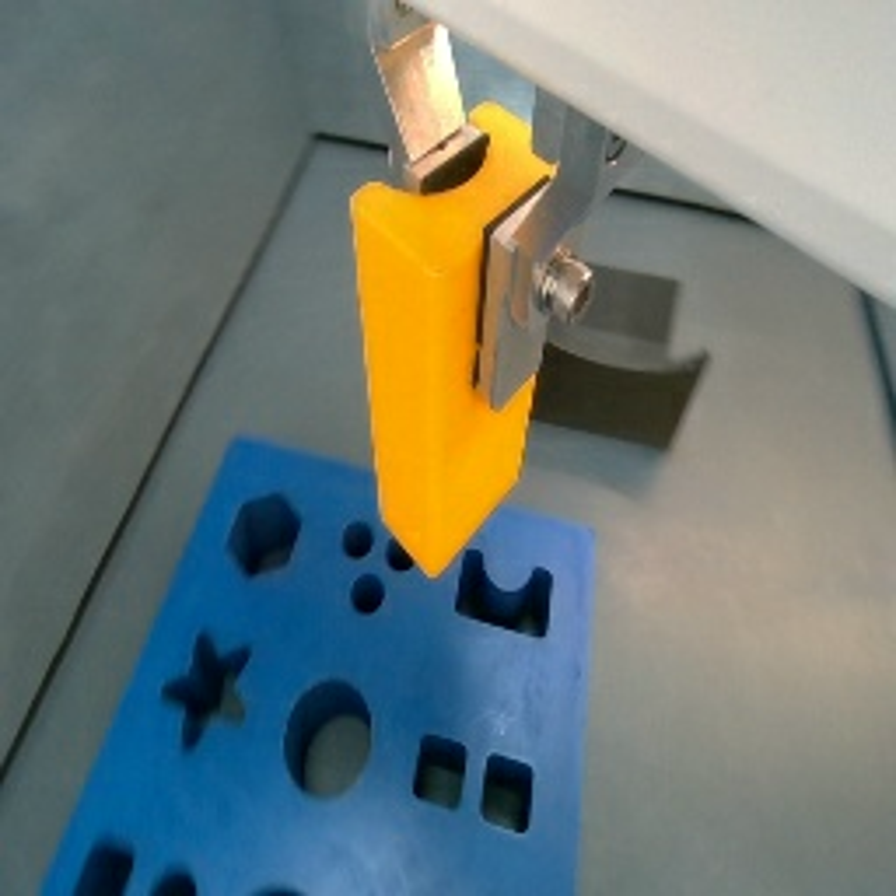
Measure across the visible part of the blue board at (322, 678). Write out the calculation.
Physical size ≈ 23.1 cm
Opposite edges: (137, 667), (584, 694)
Size in pixels = sqrt((584 - 137)^2 + (694 - 667)^2) = 448 px
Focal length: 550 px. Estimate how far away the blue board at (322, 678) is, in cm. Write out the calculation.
Distance = focal length * physical size / size in pixels = 550 * 23.1 / 448 = 28.4 cm
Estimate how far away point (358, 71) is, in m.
0.574
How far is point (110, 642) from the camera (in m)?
0.339
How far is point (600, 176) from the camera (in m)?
0.101
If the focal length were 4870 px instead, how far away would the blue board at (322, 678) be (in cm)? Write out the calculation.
Distance = focal length * physical size / size in pixels = 4870 * 23.1 / 448 = 251.1 cm
